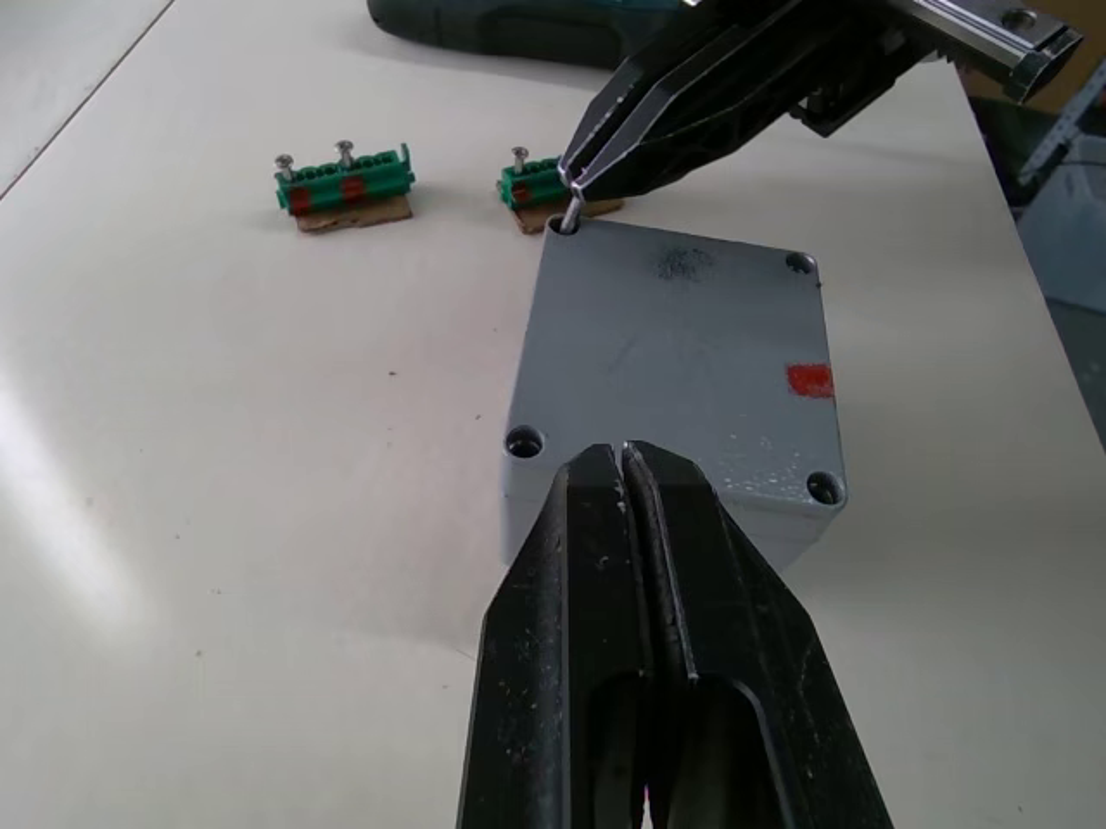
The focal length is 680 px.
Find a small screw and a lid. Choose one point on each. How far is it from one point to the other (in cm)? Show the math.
Small screw: pixel (567, 216), depth ≈ 16.8 cm
Lid: pixel (678, 360), depth ≈ 15.4 cm
Difference across the image ≈ 4.4 cm
Depth difference = 16.8 - 15.4 = 1.4 cm
Total distance = √(difference across the image² + depth difference²) = √(4.4² + 1.4²) = 4.6 cm
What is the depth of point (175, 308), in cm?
22.3
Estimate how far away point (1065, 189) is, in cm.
115.5
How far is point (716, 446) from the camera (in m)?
0.142
